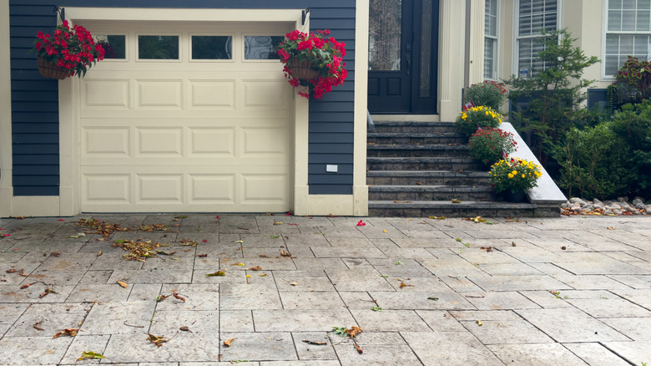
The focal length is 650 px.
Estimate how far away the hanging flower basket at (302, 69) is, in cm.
717.6
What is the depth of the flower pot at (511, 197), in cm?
796.1
